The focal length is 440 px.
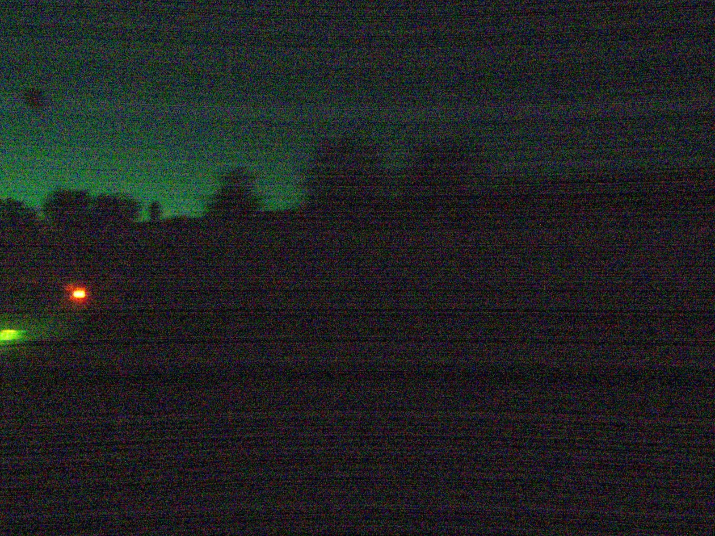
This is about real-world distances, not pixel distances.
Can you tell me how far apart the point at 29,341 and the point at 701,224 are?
1712 centimetres

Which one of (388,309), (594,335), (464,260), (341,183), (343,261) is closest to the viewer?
(594,335)

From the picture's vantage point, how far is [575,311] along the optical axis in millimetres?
11245

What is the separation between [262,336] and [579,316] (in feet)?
27.0

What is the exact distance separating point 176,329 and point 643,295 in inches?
504

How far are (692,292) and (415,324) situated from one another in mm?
6819

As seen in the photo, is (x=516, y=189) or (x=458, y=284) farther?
(x=516, y=189)

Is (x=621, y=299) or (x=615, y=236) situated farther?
(x=615, y=236)

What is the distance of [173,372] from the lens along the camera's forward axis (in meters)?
7.22

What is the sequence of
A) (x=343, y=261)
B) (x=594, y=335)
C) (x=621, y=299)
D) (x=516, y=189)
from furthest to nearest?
(x=343, y=261), (x=516, y=189), (x=621, y=299), (x=594, y=335)

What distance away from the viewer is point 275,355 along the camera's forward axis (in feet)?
28.7

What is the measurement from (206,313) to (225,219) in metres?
8.80

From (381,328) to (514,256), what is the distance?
5293 mm

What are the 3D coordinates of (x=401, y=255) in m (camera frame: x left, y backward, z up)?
(-1.81, -17.77, 0.48)

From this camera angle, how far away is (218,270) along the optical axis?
21217mm

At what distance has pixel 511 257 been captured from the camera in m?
14.6

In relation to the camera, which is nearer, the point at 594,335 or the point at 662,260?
the point at 594,335

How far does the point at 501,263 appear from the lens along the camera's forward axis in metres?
13.7

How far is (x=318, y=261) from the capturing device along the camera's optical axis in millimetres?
19576

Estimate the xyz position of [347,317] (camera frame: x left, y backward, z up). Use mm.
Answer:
(292, -13319, -1458)

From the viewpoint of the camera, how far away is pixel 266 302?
1726cm

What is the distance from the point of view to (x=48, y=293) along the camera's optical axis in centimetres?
490

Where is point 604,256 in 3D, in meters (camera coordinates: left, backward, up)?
(-7.17, -12.56, 0.33)
